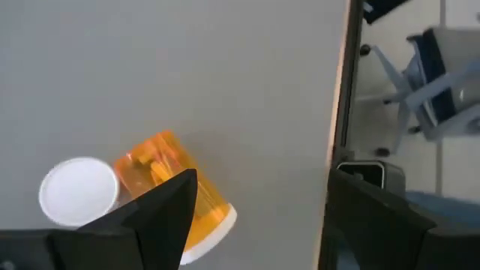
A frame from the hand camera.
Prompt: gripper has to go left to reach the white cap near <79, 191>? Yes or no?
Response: Yes

